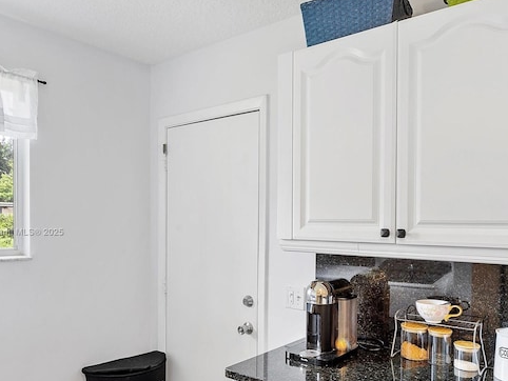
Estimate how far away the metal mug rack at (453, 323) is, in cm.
165.2
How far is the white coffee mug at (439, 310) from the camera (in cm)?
160.0
